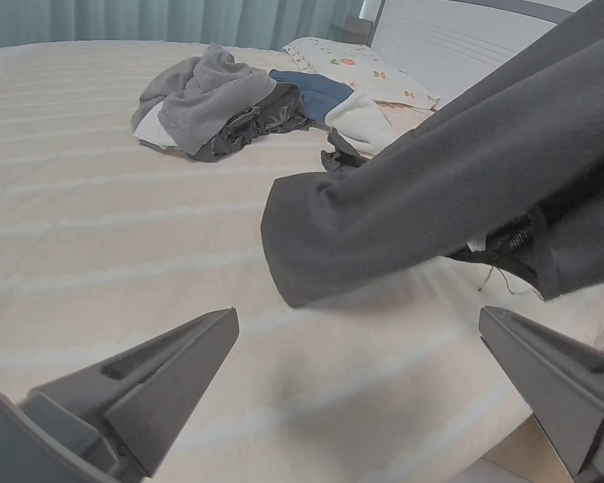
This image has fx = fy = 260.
How far away does point <280, 308> sit from the point where this was shot? Answer: 0.249 m
What distance separates point <371, 315> from the camera? Answer: 0.253 m
Point <287, 420> — depth? Answer: 0.185 m
Which sits closer to the camera, point <223, 19> or point <331, 338>, in this frame? Answer: point <331, 338>
How far is point <243, 131> from where the picture was taken? Answer: 0.418 m
Tell me if point <210, 94> is beyond 0.2 m from the camera. (Y/N) Answer: Y
How far are point <287, 420> and point <243, 131> from each other? Answer: 0.400 m
